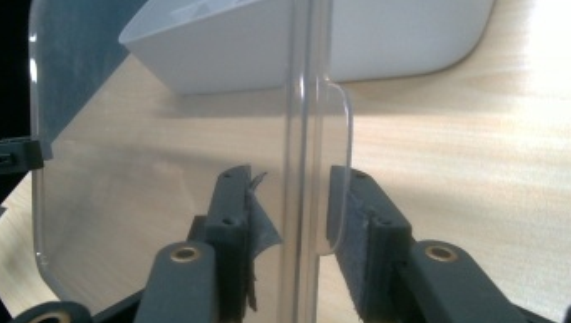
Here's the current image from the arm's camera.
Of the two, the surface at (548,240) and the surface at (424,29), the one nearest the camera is the surface at (548,240).
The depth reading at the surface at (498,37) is 22.3 centimetres.
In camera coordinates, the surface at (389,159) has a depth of 20.4 centimetres.
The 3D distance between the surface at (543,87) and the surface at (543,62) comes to 1.8 centimetres.
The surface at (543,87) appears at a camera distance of 18.9 centimetres.
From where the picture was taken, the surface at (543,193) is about 15.8 centimetres away.
